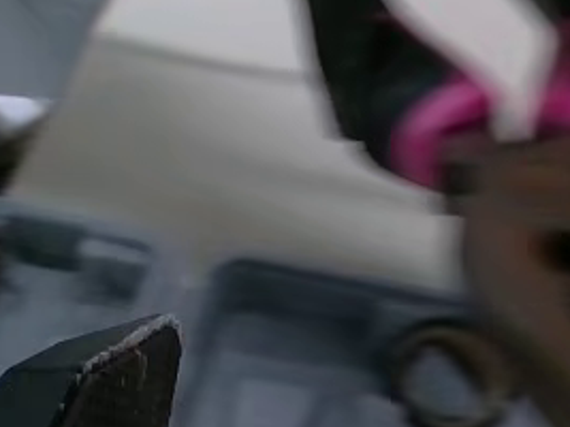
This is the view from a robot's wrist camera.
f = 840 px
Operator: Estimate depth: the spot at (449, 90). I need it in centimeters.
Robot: 12.5 centimeters
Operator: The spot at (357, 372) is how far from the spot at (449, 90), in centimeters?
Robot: 17.7 centimeters
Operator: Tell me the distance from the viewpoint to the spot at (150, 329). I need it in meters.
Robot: 0.095 meters
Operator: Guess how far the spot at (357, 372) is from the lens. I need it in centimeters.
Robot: 28.5 centimeters
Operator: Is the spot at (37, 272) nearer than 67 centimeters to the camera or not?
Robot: yes
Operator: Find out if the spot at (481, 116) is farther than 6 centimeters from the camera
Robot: yes
